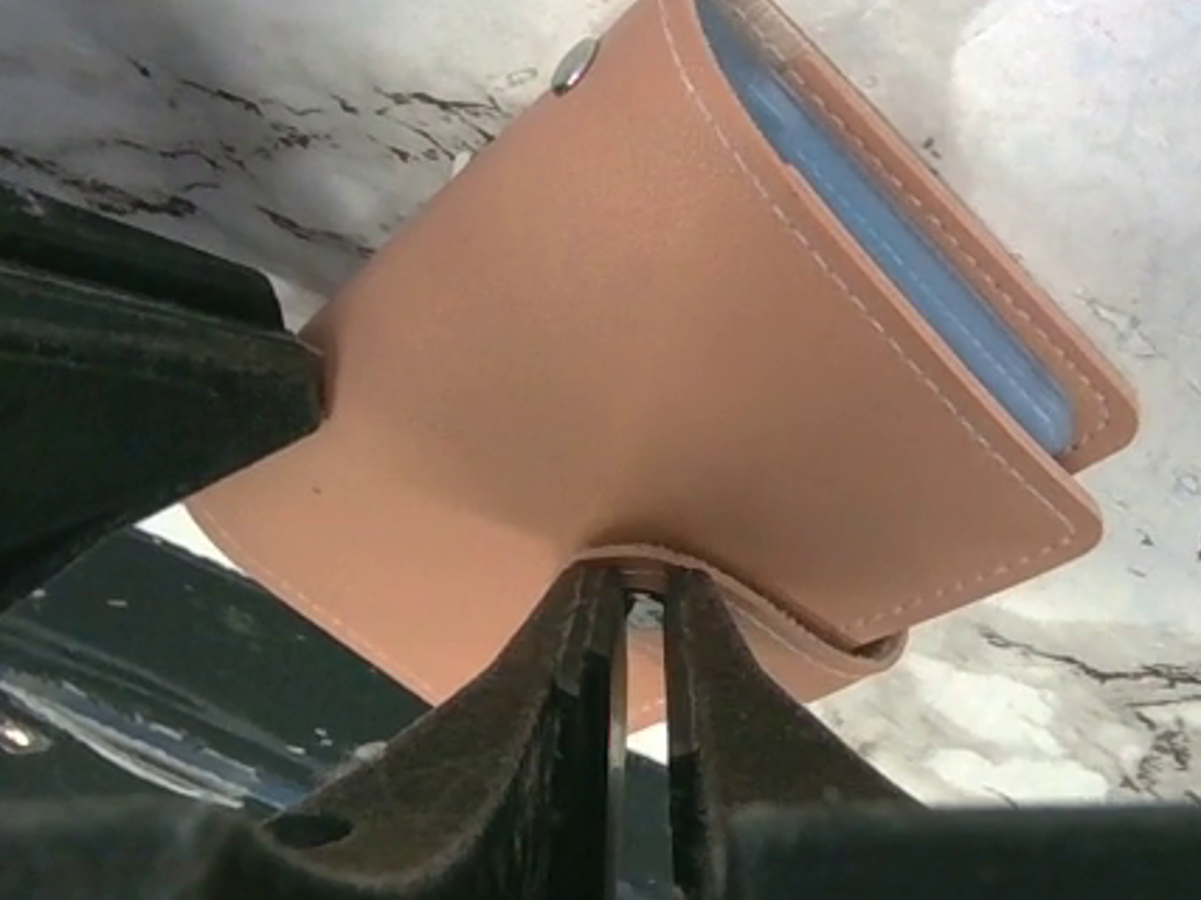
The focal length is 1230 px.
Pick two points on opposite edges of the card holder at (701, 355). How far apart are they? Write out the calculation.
Physical size ≈ 7.5 cm
Edge pixels: (429, 205), (875, 669)
Size in the image = sqrt((875 - 429)^2 + (669 - 205)^2) = 644 px
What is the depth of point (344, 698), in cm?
22.3
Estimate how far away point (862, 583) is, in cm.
14.1
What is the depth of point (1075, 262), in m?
0.132
